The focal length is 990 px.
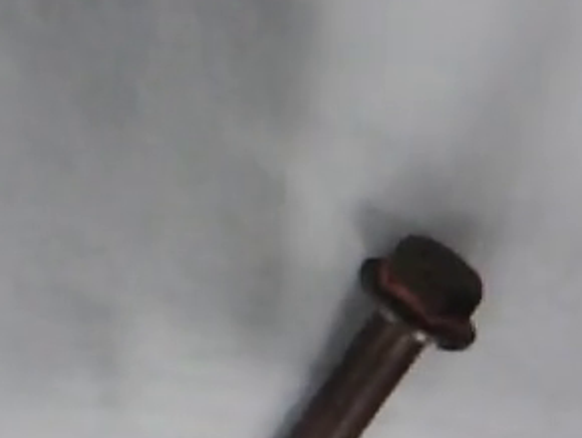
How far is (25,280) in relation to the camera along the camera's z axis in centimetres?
14.6

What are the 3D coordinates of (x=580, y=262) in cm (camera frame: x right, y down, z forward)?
(4.6, 0.7, 15.2)

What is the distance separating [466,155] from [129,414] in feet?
0.21

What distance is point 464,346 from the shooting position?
0.450 feet

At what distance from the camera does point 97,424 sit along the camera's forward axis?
15.6 cm

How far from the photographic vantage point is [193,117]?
0.14 metres

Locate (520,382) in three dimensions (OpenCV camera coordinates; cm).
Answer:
(3.8, 2.7, 16.0)

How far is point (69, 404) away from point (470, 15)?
83 millimetres

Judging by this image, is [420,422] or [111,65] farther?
[420,422]

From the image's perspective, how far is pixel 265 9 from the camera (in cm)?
13.4

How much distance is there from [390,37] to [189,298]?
4.8 centimetres

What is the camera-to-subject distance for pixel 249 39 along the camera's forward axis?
135 millimetres

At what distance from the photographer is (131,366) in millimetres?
153

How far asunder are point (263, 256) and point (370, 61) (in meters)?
0.03

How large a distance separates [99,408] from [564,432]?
76 millimetres

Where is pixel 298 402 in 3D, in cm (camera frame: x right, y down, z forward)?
(0.1, 2.9, 15.8)

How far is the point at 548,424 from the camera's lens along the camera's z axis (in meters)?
0.16

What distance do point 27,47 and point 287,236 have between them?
0.142ft

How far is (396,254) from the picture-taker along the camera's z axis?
5.60 inches

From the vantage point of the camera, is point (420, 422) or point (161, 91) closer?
point (161, 91)

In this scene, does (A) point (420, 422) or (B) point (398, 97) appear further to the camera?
(A) point (420, 422)
